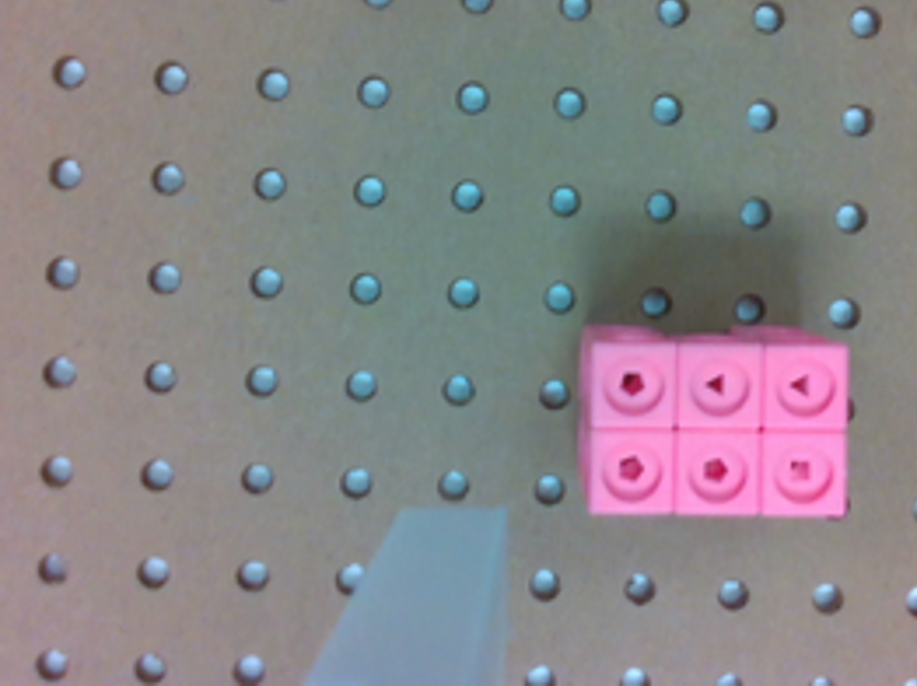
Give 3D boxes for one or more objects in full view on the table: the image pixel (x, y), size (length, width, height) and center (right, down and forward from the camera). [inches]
1. pink plastic block: [628, 372]; [0.9, 0.8, 1.6]; [1.6, 0.3, 10.3] in

